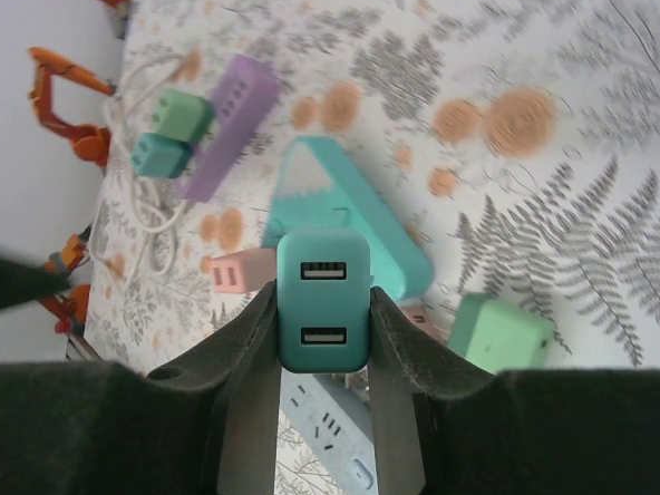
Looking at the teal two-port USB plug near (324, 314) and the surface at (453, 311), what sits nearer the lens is the teal two-port USB plug near (324, 314).
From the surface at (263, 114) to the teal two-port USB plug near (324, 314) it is 33.3 centimeters.
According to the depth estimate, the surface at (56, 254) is 73.5 centimeters from the camera.
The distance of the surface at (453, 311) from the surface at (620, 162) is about 12.2 centimeters.
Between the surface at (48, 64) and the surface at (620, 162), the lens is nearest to the surface at (620, 162).
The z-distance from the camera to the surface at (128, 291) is 60.8 centimeters.
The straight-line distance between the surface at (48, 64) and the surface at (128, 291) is 38.3 centimeters.
